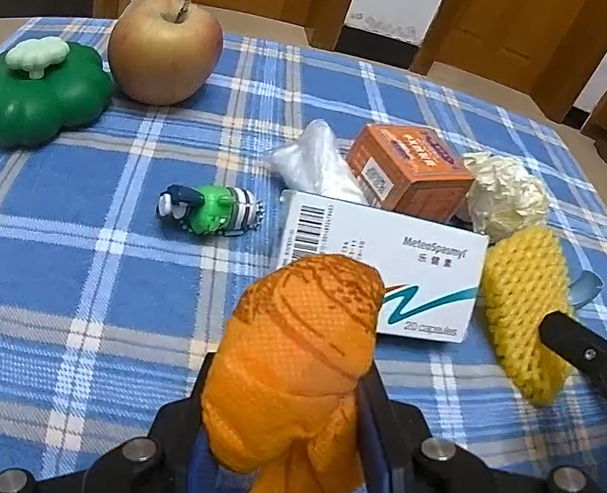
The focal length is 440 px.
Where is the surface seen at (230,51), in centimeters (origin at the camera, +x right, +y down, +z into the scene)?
(-5.7, -15.3, 31.9)

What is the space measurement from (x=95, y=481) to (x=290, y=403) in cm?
4.2

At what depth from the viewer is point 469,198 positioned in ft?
0.76

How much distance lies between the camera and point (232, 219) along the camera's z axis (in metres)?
0.19

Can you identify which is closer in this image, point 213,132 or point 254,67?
point 213,132

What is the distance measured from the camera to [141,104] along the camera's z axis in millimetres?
246

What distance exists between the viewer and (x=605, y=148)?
1.98m

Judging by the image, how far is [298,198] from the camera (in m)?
0.16

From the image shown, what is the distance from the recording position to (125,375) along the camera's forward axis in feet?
0.47

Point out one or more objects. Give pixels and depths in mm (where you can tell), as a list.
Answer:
- small green toy (211,209): 183 mm
- orange carton (407,171): 195 mm
- yellow foam net (525,307)
- clear plastic bag (311,159)
- crumpled orange net wrapper (301,363)
- white medicine box (390,274)

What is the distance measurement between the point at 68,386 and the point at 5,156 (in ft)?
0.44

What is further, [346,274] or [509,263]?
[509,263]

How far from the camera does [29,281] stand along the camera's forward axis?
0.15m

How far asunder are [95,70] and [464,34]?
2.07m

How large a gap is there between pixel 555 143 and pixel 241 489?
1.431ft

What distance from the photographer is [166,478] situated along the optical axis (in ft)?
0.23

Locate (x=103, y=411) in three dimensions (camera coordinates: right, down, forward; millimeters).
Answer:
(-69, 57, 133)

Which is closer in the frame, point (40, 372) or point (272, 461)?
point (272, 461)
